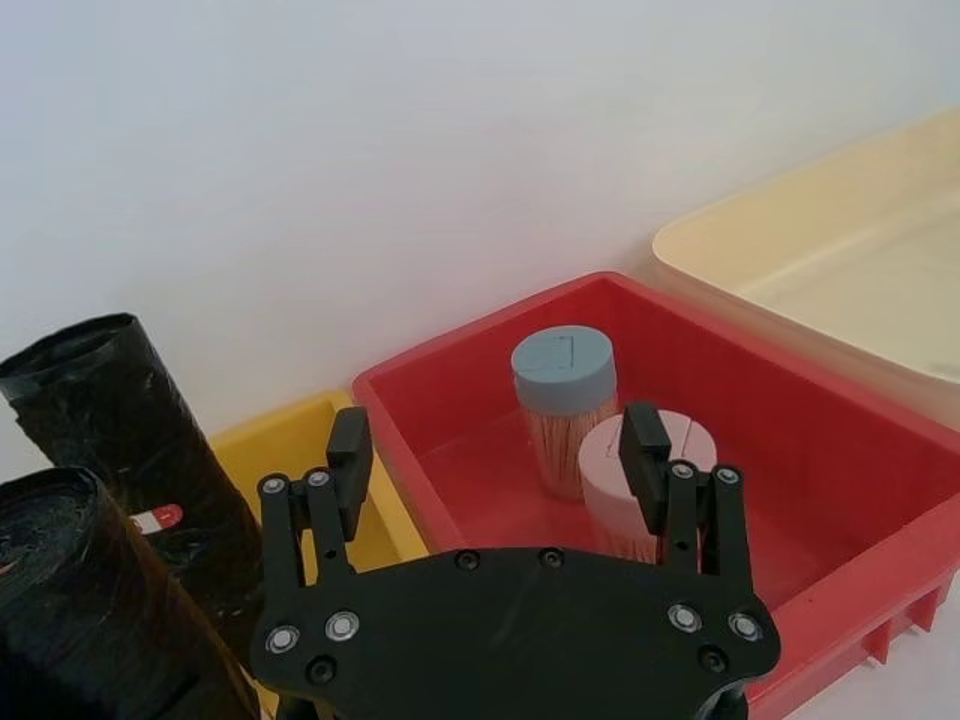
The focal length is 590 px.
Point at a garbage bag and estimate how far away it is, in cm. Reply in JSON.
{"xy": [113, 428], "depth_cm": 20.8}
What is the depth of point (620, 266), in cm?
41.5
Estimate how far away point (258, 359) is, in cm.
31.5
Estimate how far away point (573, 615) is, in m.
0.105
